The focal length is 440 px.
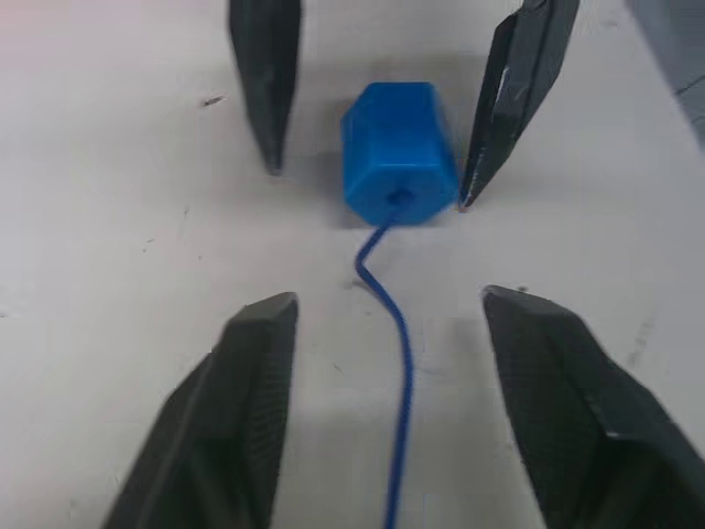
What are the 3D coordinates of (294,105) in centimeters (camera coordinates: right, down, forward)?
(-2.0, -5.3, 14.6)

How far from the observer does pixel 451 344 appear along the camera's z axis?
0.365 feet

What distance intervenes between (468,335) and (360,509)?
4.9 cm

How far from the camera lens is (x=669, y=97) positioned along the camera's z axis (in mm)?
155

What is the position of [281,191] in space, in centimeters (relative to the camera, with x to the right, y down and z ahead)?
(-2.2, -2.2, 13.5)

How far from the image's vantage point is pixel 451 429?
10.0 centimetres

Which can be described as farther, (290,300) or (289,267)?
(289,267)

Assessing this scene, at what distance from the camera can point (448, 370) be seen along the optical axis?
0.354 ft

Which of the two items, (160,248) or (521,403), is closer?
(521,403)

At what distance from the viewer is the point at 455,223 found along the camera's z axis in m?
0.129

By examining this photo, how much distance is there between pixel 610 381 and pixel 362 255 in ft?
0.241

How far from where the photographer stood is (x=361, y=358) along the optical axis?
0.363 feet

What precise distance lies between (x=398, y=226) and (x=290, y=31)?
0.061m

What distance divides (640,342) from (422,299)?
0.190 feet

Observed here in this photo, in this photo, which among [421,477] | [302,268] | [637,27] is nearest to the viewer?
[421,477]

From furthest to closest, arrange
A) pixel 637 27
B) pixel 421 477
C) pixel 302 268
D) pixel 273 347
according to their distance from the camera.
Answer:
pixel 637 27, pixel 302 268, pixel 421 477, pixel 273 347

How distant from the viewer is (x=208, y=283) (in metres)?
0.122

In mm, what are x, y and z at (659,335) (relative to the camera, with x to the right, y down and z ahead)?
(81, 19, 113)

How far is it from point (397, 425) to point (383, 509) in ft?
0.058

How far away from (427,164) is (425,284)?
33 mm

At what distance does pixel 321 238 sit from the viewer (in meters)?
0.127

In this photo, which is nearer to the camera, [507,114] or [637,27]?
[507,114]

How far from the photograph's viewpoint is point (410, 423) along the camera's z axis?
0.102 m
